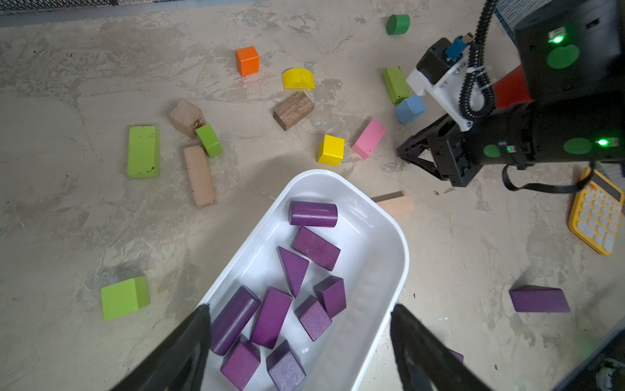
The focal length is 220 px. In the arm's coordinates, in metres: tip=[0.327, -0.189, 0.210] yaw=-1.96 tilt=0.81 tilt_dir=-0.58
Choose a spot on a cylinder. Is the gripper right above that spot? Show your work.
Cylinder: pixel (312, 212)
Going straight down, the gripper lands at: (272, 283)
Error right in the image ≈ 0.044 m
Error up in the image ≈ 0.077 m
Image right, in the arm's axes = (cos(yaw), sin(yaw)) = (cos(-1.96), sin(-1.96)) = (-0.379, -0.925)
Image up, in the arm's axes = (-sin(yaw), cos(yaw)) = (0.925, -0.379)
Move = error right × image right + error up × image up = 0.044 × (-0.379, -0.925) + 0.077 × (0.925, -0.379) = (0.055, -0.070) m
New position = tip + move = (0.327, -0.189) + (0.055, -0.070) = (0.382, -0.259) m
Distance to move = √(0.055² + (-0.070)²) = 0.089 m
Lined up (within 0.02 m)? 0.089 ≥ 0.02, so no
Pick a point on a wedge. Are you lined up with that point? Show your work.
Wedge: pixel (293, 269)
Going straight down, the gripper lands at: (272, 283)
Error right in the image ≈ 0.021 m
Error up in the image ≈ 0.015 m
Image right, in the arm's axes = (cos(yaw), sin(yaw)) = (cos(-1.96), sin(-1.96)) = (-0.379, -0.925)
Image up, in the arm's axes = (-sin(yaw), cos(yaw)) = (0.925, -0.379)
Move = error right × image right + error up × image up = 0.021 × (-0.379, -0.925) + 0.015 × (0.925, -0.379) = (0.006, -0.025) m
New position = tip + move = (0.327, -0.189) + (0.006, -0.025) = (0.333, -0.214) m
Distance to move = √(0.006² + (-0.025)²) = 0.026 m
Lined up (within 0.02 m)? 0.026 ≥ 0.02, so no
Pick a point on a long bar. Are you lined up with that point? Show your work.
Long bar: pixel (233, 319)
Going straight down, the gripper lands at: (272, 283)
Error right in the image ≈ -0.040 m
Error up in the image ≈ -0.031 m
Image right, in the arm's axes = (cos(yaw), sin(yaw)) = (cos(-1.96), sin(-1.96)) = (-0.379, -0.925)
Image up, in the arm's axes = (-sin(yaw), cos(yaw)) = (0.925, -0.379)
Move = error right × image right + error up × image up = -0.040 × (-0.379, -0.925) + (-0.031) × (0.925, -0.379) = (-0.014, 0.049) m
New position = tip + move = (0.327, -0.189) + (-0.014, 0.049) = (0.313, -0.140) m
Distance to move = √((-0.014)² + 0.049²) = 0.051 m
Lined up (within 0.02 m)? 0.051 ≥ 0.02, so no
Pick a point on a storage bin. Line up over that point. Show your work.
Storage bin: pixel (389, 237)
Going straight down, the gripper lands at: (272, 283)
Error right in the image ≈ 0.134 m
Error up in the image ≈ 0.050 m
Image right, in the arm's axes = (cos(yaw), sin(yaw)) = (cos(-1.96), sin(-1.96)) = (-0.379, -0.925)
Image up, in the arm's axes = (-sin(yaw), cos(yaw)) = (0.925, -0.379)
Move = error right × image right + error up × image up = 0.134 × (-0.379, -0.925) + 0.050 × (0.925, -0.379) = (-0.005, -0.143) m
New position = tip + move = (0.327, -0.189) + (-0.005, -0.143) = (0.322, -0.332) m
Distance to move = √((-0.005)² + (-0.143)²) = 0.143 m
Lined up to begin with (within 0.02 m)? 0.143 ≥ 0.02, so no
